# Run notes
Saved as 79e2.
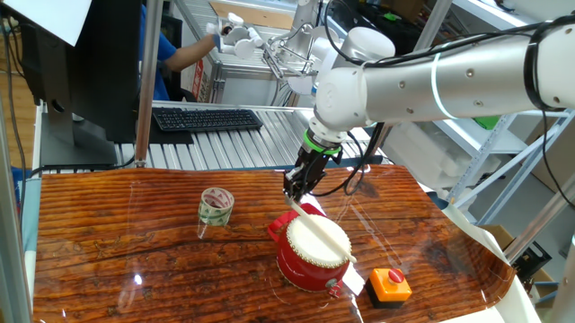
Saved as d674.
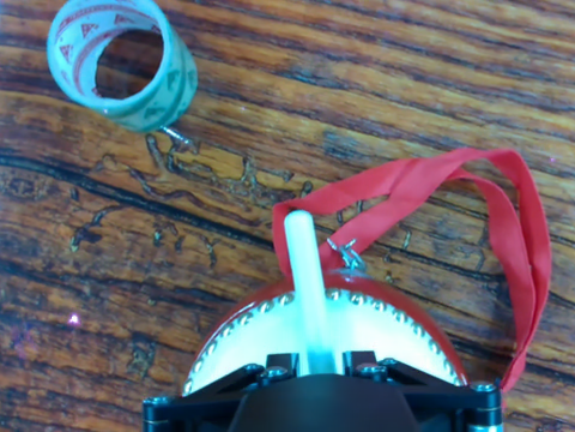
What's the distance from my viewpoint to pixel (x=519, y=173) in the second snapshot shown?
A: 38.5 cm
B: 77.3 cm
A: 38.5 cm
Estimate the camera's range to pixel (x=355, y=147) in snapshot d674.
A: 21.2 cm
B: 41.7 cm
B: 41.7 cm
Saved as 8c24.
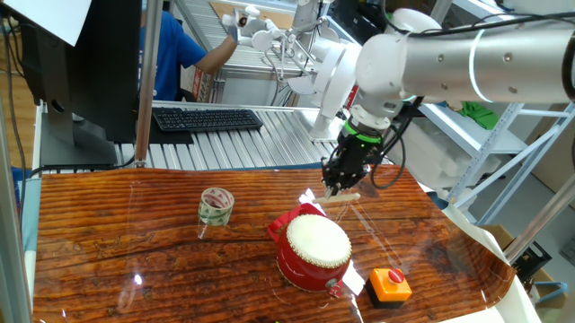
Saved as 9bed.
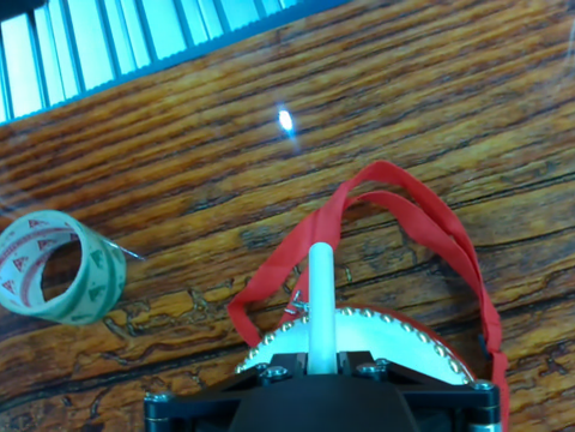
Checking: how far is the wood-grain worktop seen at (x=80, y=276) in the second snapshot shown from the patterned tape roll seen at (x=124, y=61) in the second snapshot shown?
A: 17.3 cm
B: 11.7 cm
A: 17.3 cm
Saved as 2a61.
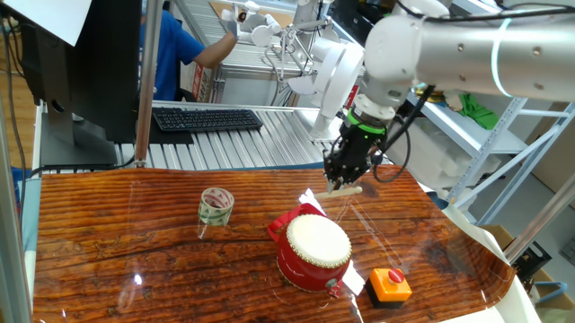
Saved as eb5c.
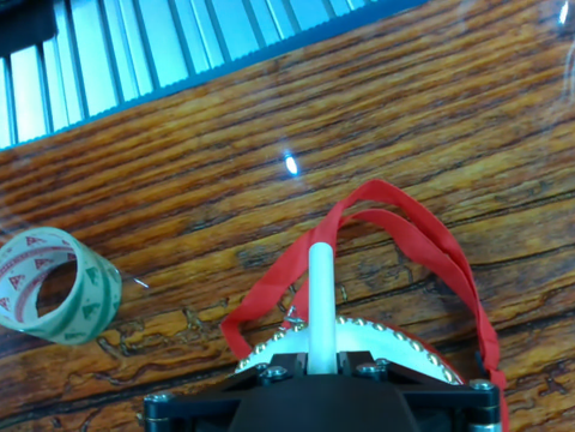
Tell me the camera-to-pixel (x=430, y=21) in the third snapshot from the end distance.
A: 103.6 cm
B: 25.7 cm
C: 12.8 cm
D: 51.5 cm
D: 51.5 cm
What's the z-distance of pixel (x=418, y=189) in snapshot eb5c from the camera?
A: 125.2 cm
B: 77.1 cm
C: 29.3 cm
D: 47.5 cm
D: 47.5 cm
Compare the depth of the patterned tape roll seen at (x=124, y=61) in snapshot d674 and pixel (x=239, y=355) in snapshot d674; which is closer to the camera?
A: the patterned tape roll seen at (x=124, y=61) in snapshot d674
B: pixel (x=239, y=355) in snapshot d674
B: pixel (x=239, y=355) in snapshot d674
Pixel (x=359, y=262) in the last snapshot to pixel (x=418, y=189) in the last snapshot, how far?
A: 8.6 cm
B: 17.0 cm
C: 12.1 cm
A: 8.6 cm
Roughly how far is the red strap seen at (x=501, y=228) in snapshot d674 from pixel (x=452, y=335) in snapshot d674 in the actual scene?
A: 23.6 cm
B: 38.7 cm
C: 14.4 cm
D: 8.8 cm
D: 8.8 cm
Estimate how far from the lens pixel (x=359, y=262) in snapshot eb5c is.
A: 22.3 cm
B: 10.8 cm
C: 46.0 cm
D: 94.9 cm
C: 46.0 cm
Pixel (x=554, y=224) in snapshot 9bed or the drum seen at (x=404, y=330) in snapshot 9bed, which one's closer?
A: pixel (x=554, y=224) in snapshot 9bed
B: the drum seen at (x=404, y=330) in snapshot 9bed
B: the drum seen at (x=404, y=330) in snapshot 9bed
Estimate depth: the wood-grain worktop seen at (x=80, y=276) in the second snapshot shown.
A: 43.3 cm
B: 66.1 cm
A: 43.3 cm
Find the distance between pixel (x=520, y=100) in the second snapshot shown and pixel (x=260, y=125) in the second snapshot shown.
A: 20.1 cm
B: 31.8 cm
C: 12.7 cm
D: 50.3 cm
A: 20.1 cm
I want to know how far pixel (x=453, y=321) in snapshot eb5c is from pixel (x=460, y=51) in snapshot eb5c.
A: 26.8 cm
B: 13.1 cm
A: 26.8 cm
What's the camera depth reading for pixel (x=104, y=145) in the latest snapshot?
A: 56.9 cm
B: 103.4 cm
A: 56.9 cm
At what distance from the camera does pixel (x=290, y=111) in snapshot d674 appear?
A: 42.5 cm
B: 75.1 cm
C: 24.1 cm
A: 42.5 cm
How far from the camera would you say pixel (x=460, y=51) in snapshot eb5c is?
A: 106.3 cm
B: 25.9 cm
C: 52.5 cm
C: 52.5 cm
